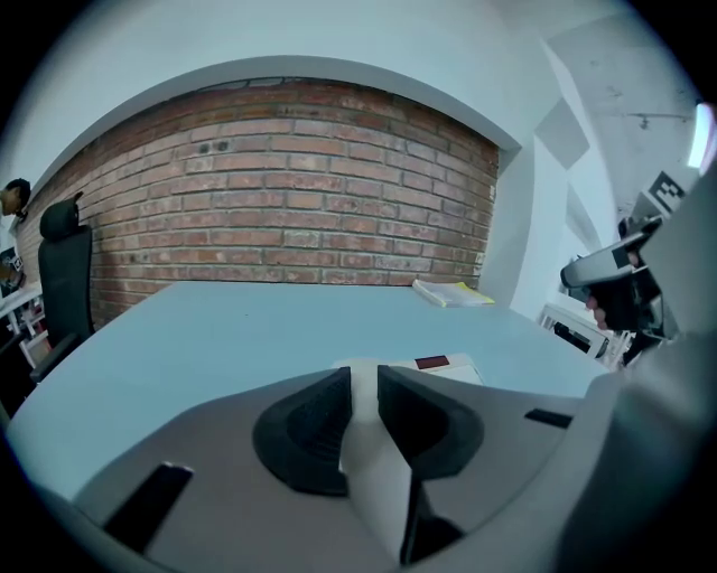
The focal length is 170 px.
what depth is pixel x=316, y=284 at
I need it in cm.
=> Approximately 55.1cm.
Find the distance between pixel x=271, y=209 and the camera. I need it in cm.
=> That's 44.8cm.
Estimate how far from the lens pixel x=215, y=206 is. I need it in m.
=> Its depth is about 0.399m.
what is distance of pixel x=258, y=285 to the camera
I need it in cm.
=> Roughly 48.3cm from the viewpoint.
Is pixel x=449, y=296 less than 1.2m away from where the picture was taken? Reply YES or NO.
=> YES
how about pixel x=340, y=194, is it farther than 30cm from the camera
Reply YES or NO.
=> YES
